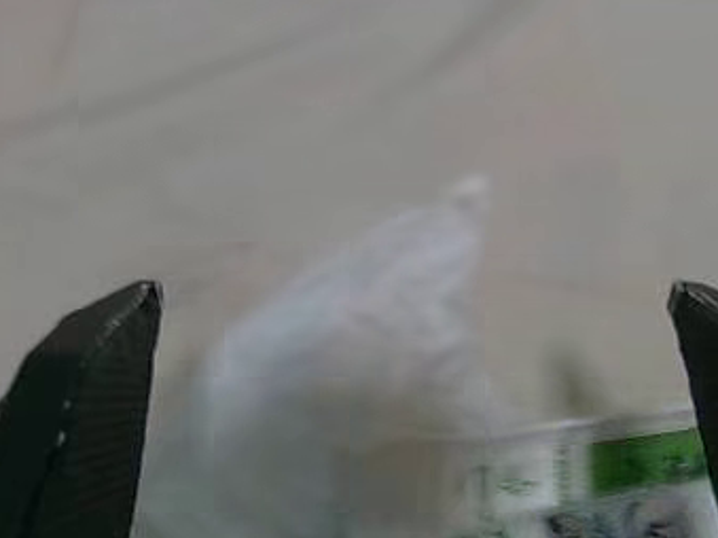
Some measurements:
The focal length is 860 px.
lens-to-spot at pixel x=282, y=166 distance ... 8 inches
real distance the small tube located at x=668, y=513 to the crumpled white tissue located at x=306, y=420 ... 3 inches
real distance the spot at pixel x=710, y=189 to the spot at pixel x=286, y=68 ... 4 inches
the small tube located at x=668, y=513 depth from viewpoint ... 6 inches
far object the spot at pixel x=710, y=189 vs the spot at pixel x=5, y=481 ... the spot at pixel x=710, y=189
depth reading for the crumpled white tissue located at x=306, y=420 ... 7 inches
camera-to-spot at pixel x=286, y=68 distance ... 9 inches
